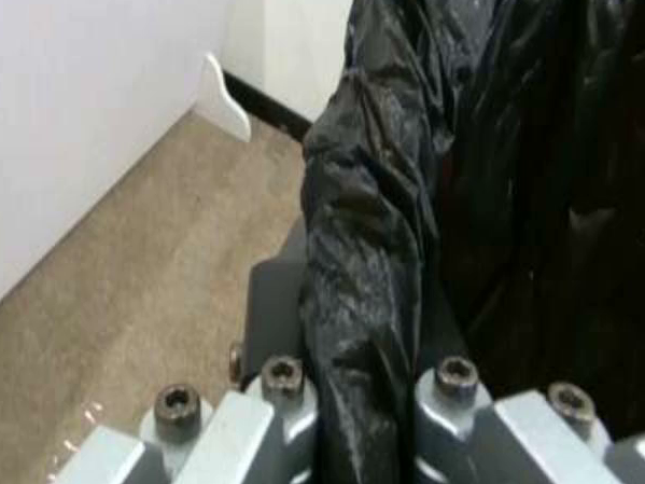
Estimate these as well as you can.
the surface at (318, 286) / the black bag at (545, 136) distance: 0.124 m
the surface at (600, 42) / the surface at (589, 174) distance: 0.036 m
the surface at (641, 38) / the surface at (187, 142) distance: 0.965 m
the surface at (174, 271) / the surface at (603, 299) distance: 0.706 m
